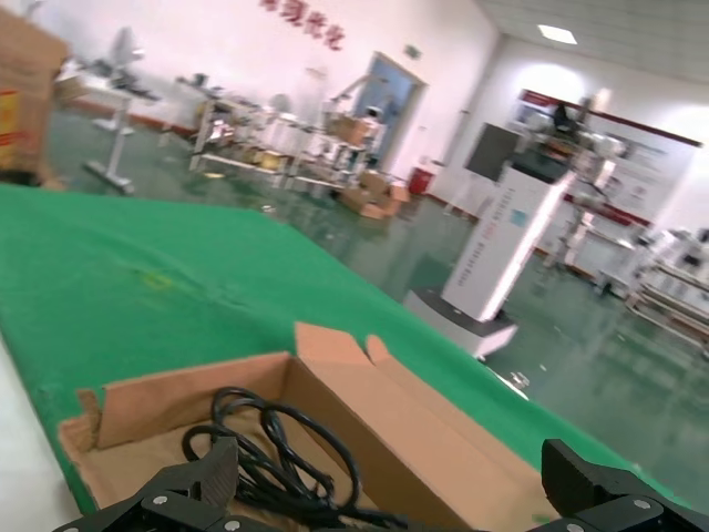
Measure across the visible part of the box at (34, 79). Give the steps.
True size ≈ 59.4 cm
Endpoints: (34, 26), (34, 171)
Size in pixels = 171 - 26 = 145 px
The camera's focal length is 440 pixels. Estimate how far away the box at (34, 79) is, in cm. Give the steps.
Depth = focal length · true size / size in pixels = 440 · 59.4 / 145 = 180.2 cm
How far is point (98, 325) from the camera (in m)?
0.432
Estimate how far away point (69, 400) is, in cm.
34.0
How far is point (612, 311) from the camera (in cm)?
508.8
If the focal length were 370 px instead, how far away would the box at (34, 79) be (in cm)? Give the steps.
Depth = focal length · true size / size in pixels = 370 · 59.4 / 145 = 151.6 cm
